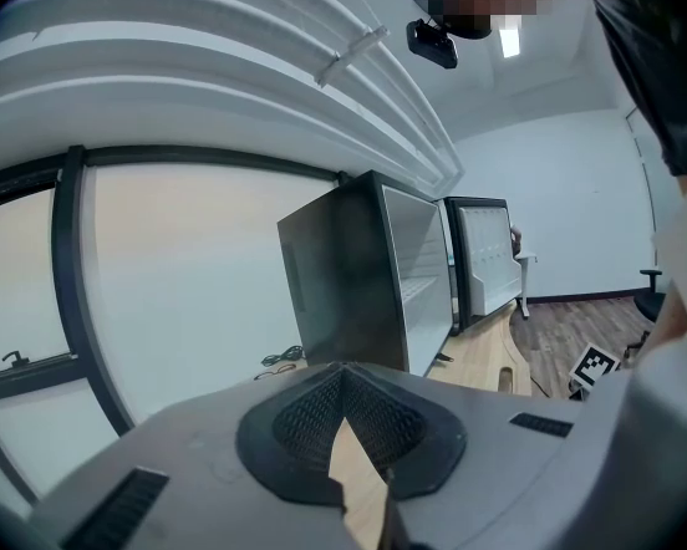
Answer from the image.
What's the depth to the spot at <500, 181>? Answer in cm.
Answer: 203.8 cm, roughly.
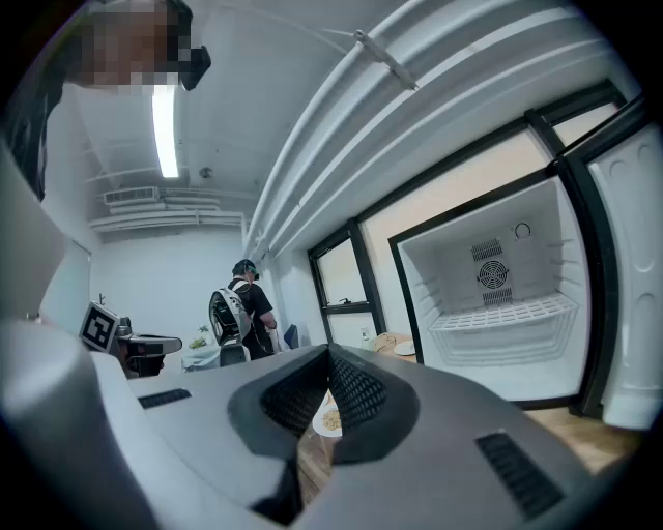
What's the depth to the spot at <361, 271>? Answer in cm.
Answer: 147.7 cm, roughly.
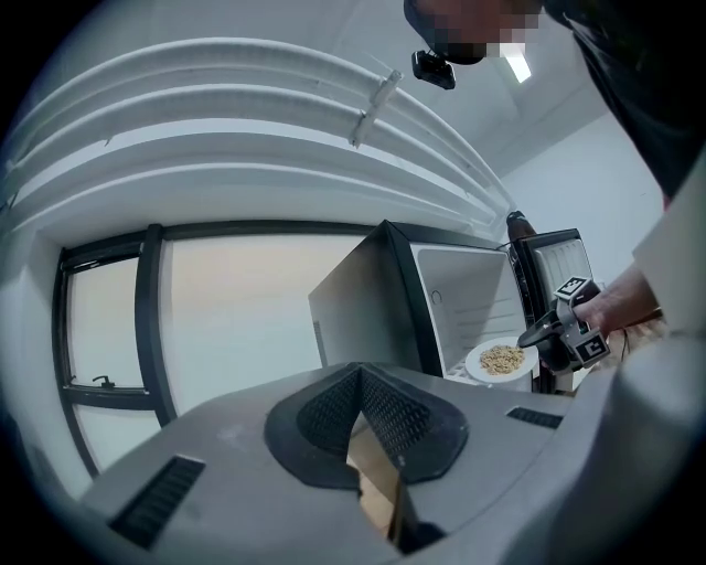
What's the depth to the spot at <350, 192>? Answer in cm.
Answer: 87.6 cm, roughly.
